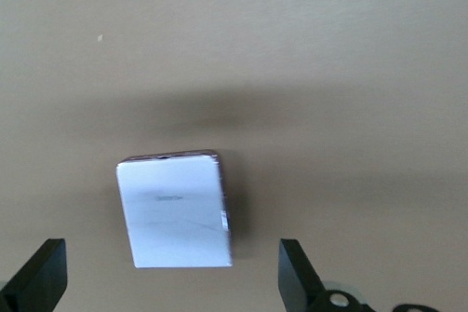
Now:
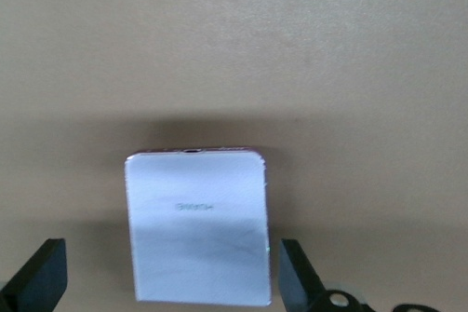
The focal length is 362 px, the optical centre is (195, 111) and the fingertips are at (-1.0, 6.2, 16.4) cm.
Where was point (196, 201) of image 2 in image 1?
[170, 194]
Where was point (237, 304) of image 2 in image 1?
[207, 266]
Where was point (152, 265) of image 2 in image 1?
[142, 242]
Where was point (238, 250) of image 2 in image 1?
[204, 227]
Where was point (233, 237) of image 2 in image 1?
[199, 218]
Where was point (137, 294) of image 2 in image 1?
[134, 263]
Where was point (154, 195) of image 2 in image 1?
[139, 191]
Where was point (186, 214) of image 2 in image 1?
[163, 204]
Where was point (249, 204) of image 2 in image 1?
[209, 194]
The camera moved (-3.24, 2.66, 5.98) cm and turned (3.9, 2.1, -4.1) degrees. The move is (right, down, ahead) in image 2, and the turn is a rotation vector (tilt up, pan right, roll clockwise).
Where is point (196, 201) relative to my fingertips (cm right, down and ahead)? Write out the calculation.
Same point in image 1: (170, 194)
Lens distortion: small
Without the rotation = (170, 194) rotated by (-3.9, -2.1, 4.1) degrees = (149, 218)
Disparity in x = 149 - 196 = -47 px
Pixels from centre = 149 - 195 = -46 px
Depth = (focal length * move right - pixels from centre * move ahead) / disparity = (362 * (-3.24) - (-46) * 5.98) / (-47) = (-1172.88 - (-275.08)) / (-47) = -897.8 / (-47) = 19.1 cm
Right of the camera = (x - centre x) * depth / focal length = (196 - 195) * 19.1 / 362 = 0.1 cm
Down from the camera = (y - centre y) * depth / focal length = (201 - 111) * 19.1 / 362 = 4.7 cm
Offset = (right, down, depth) - fingertips = (0.1, 4.7, 19.1) - (-1.0, 6.2, 16.4) = (1.1, -1.5, 2.7) cm
If I closed now, would that point be between the fingertips? no
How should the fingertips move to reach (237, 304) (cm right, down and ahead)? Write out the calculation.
Same point in image 1: (207, 266)
Lens distortion: small
Without the rotation = (207, 266) rotated by (-3.9, -2.1, 4.1) degrees = (182, 296)
Disparity in x = 182 - 237 = -55 px
Pixels from centre = 182 - 195 = -13 px
Depth = (focal length * move right - pixels from centre * move ahead) / disparity = (362 * (-3.24) - (-13) * 5.98) / (-55) = (-1172.88 - (-77.74)) / (-55) = -1095.14 / (-55) = 19.9 cm
Right of the camera = (x - centre x) * depth / focal length = (237 - 195) * 19.9 / 362 = 2.3 cm
Down from the camera = (y - centre y) * depth / focal length = (304 - 111) * 19.9 / 362 = 10.6 cm
Offset = (right, down, depth) - fingertips = (2.3, 10.6, 19.9) - (-1.0, 6.2, 16.4) = (3.3, 4.4, 3.5) cm
If I closed now, would that point be between the fingertips? no
